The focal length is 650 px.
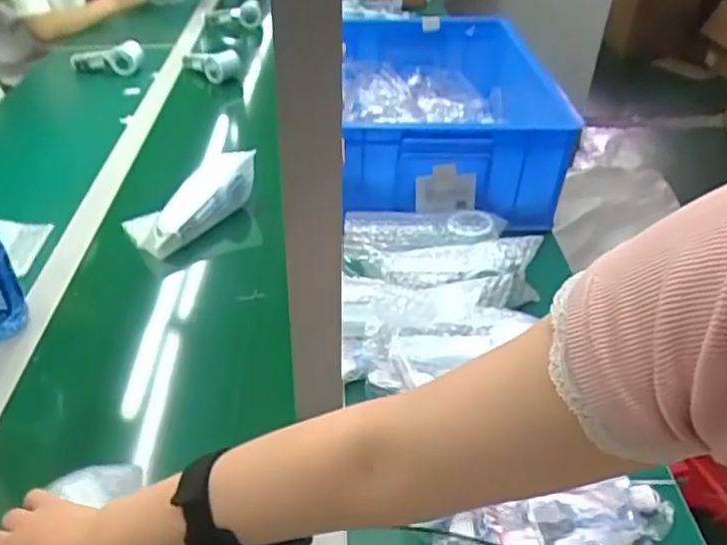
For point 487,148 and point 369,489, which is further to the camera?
point 487,148

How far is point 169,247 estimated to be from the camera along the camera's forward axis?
837 millimetres

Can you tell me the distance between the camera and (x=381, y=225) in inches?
32.15

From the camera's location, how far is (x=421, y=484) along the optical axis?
33.4 cm

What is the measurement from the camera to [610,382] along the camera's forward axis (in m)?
0.24

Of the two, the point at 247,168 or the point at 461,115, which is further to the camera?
the point at 461,115

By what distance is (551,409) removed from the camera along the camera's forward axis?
0.959 feet

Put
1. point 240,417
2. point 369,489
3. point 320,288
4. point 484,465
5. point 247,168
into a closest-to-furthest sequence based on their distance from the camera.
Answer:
point 484,465, point 369,489, point 320,288, point 240,417, point 247,168

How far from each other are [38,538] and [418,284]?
461mm

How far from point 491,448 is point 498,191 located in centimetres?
61.8

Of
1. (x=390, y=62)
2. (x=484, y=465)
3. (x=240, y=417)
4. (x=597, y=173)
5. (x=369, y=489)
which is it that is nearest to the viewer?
(x=484, y=465)

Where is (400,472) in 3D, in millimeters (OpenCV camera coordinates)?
(19, 104, 339)

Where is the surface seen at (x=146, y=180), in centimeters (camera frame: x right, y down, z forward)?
(-45.1, -19.1, 133.4)

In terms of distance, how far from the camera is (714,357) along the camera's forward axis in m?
0.20

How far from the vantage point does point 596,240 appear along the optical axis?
1.55 metres

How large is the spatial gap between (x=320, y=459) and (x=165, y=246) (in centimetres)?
53.9

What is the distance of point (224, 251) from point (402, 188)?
282 mm

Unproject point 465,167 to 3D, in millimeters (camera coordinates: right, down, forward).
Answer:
(132, -136, 851)

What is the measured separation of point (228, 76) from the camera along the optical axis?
48.27 inches

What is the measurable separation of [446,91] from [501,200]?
362 millimetres

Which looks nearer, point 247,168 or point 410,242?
point 410,242

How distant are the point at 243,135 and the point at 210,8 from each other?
0.28 m

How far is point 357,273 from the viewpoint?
795 mm
